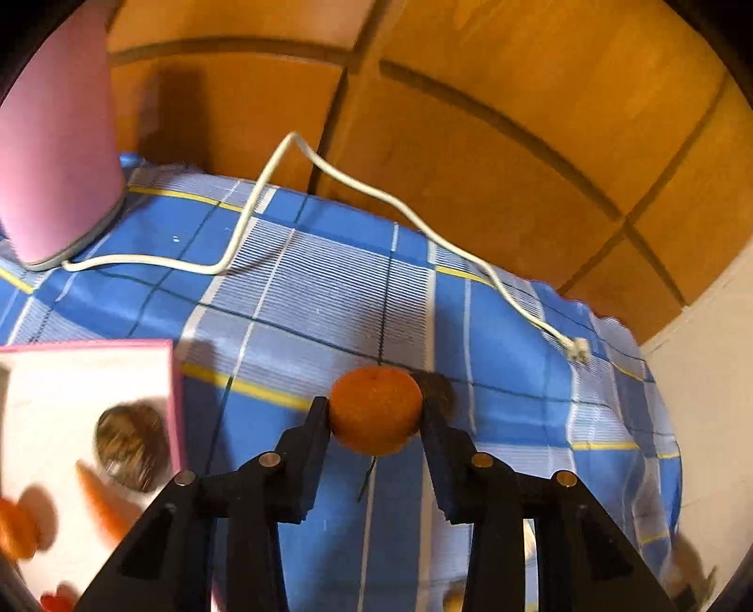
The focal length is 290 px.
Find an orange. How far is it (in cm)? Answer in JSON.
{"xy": [375, 410], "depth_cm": 10.1}
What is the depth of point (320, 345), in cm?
19.5
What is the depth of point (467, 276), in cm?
27.6
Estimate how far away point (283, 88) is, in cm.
20.0
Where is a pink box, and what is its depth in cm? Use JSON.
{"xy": [174, 377], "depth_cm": 12.5}
